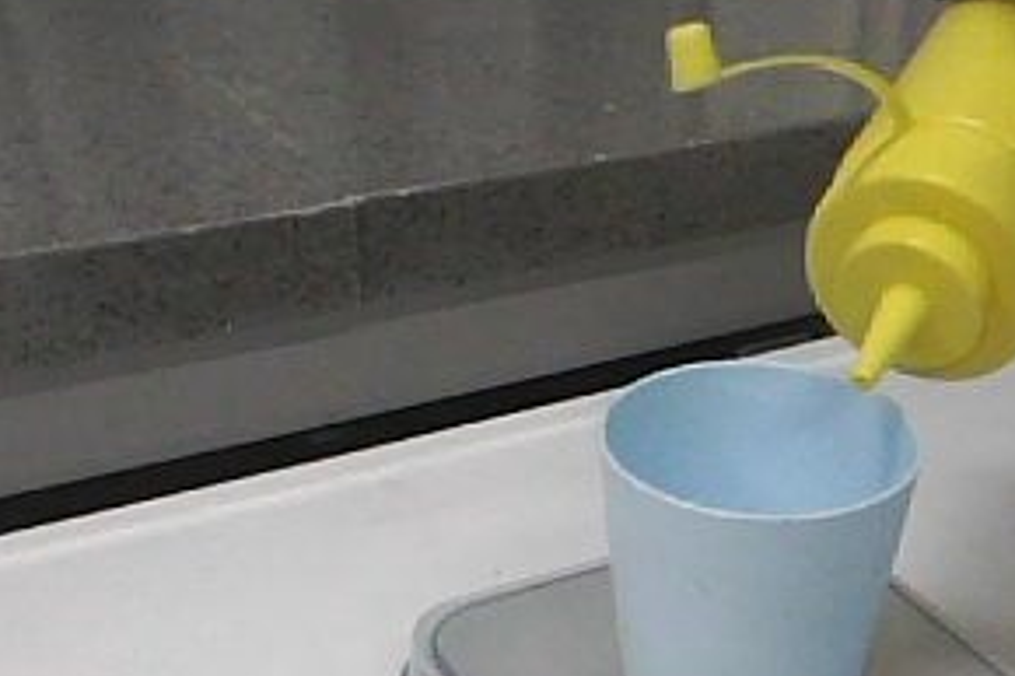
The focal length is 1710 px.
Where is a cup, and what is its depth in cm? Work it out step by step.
Position in the image: (761, 565)
Edge pixels: (610, 569), (894, 569)
Size in the image = 894 − 610 = 284 px
Physical size ≈ 6.6 cm
Distance = focal length × physical size / size in the image = 1710 × 6.6 / 284 = 39.7 cm
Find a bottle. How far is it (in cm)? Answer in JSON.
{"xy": [953, 187], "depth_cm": 37.9}
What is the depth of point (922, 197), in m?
0.384
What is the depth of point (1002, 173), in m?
0.379
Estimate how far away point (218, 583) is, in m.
0.558
